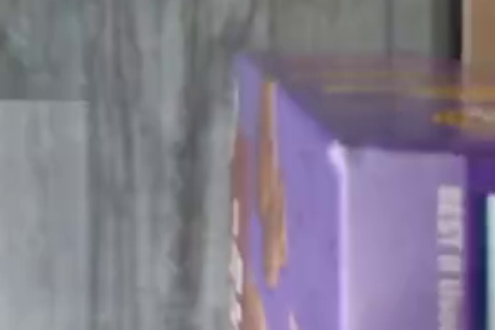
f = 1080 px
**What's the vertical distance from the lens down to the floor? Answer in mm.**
~433 mm

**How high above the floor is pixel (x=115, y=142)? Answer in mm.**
~0 mm

